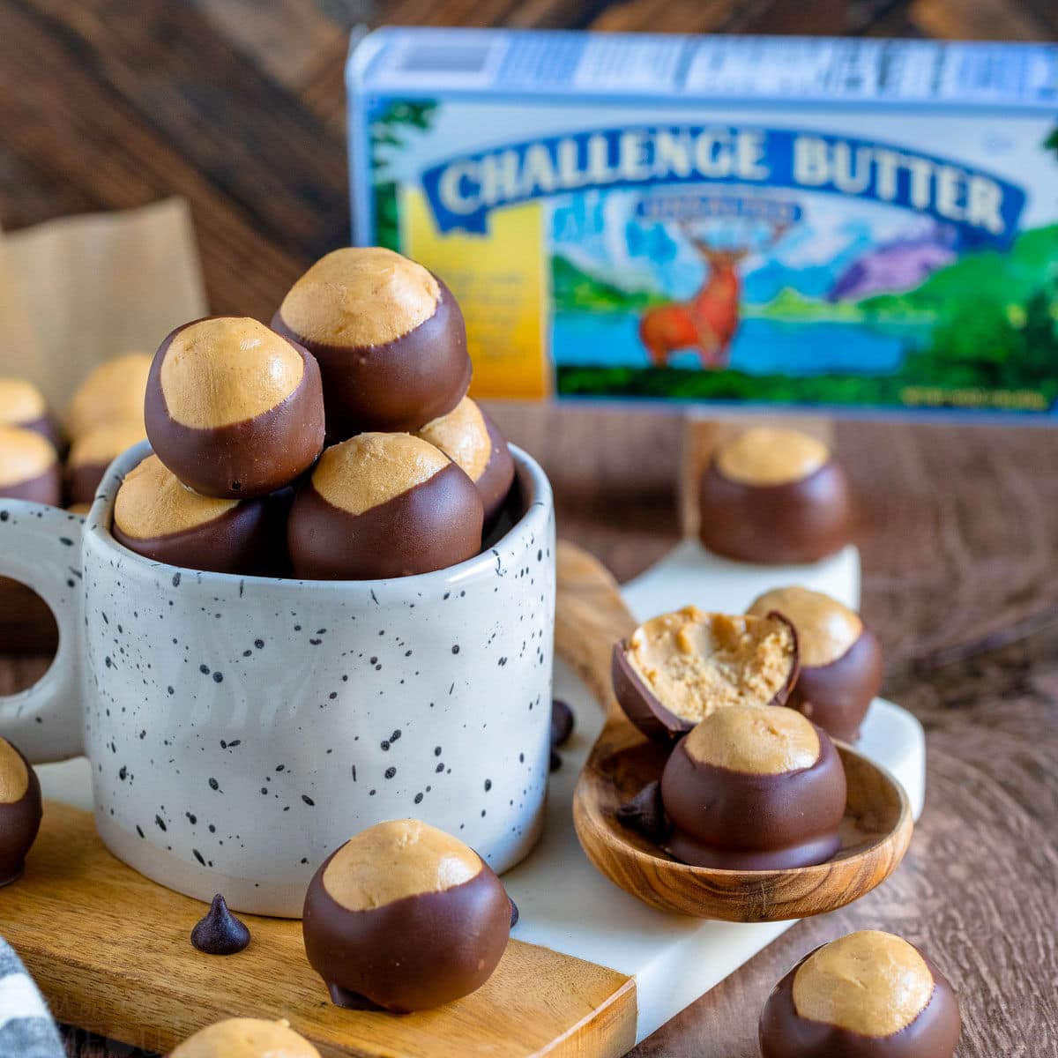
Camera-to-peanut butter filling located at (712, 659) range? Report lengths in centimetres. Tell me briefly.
39.9 cm, roughly.

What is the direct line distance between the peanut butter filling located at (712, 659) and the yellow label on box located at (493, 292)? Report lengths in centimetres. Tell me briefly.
Just about 15.0 cm.

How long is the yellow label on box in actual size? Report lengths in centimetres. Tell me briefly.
I'd guess 5.5 cm.

